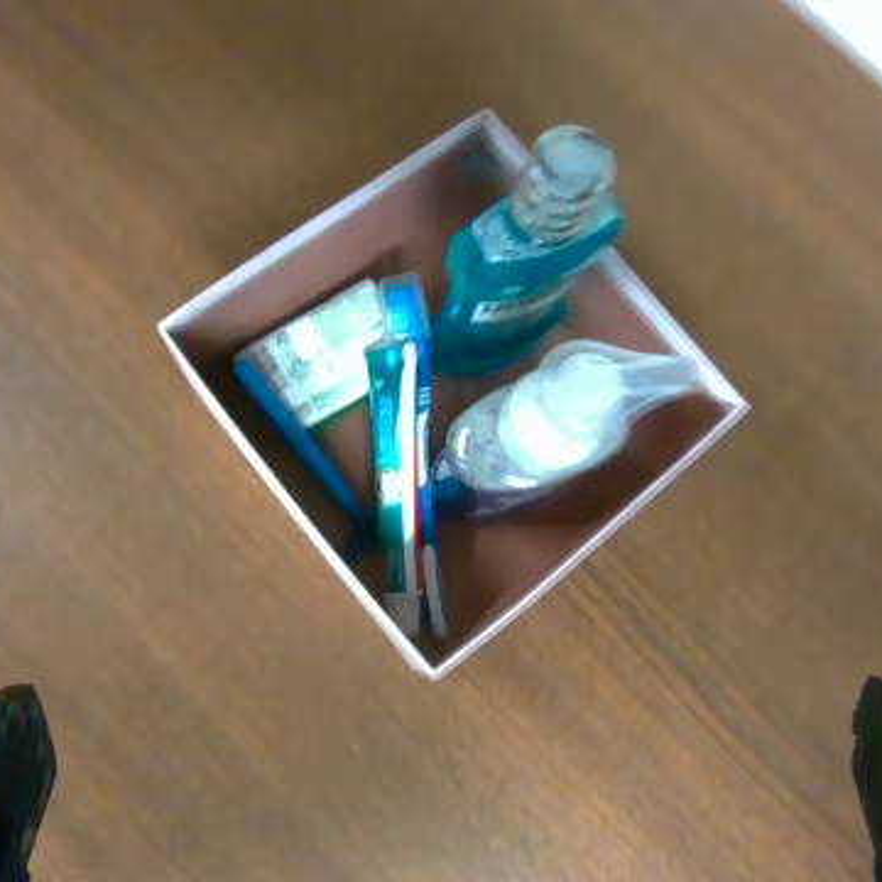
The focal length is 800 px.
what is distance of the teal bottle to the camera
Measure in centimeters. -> 31.6 cm.
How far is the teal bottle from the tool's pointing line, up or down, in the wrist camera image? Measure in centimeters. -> 1.4 cm up.
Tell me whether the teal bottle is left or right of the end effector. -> Right.
